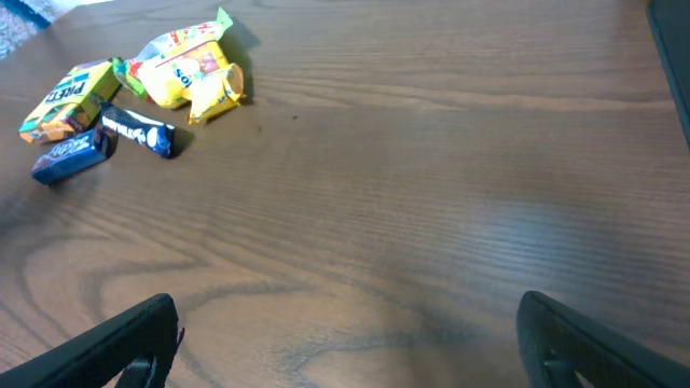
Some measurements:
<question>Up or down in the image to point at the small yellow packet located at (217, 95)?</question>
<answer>Up</answer>
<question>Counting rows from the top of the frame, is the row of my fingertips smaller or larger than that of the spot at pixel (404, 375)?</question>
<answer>Smaller</answer>
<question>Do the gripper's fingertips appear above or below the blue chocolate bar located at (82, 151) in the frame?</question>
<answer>Below</answer>
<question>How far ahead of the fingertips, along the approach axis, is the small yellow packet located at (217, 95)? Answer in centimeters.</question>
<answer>30.0 cm</answer>
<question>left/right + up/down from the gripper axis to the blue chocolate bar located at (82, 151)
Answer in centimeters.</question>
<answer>Left by 28.4 cm, down by 4.4 cm</answer>
